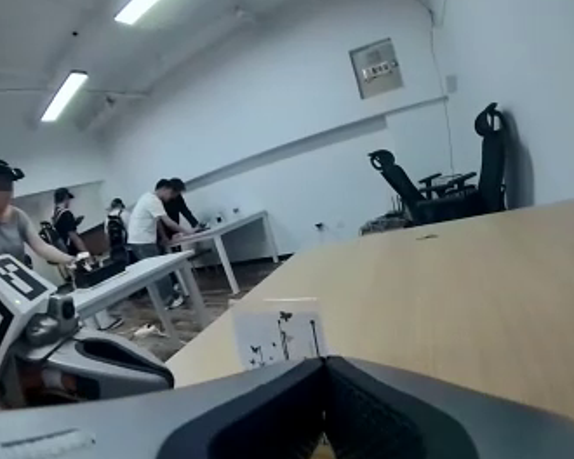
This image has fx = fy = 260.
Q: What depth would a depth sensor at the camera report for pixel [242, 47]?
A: 2.69 meters
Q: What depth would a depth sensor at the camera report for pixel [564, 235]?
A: 0.35 meters
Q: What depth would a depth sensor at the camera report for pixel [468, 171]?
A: 2.02 meters
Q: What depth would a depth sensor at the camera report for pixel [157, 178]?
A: 3.89 meters
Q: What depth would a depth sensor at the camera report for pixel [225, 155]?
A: 3.23 meters
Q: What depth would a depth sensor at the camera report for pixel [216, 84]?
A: 2.97 meters
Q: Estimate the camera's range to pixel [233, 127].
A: 3.05 meters
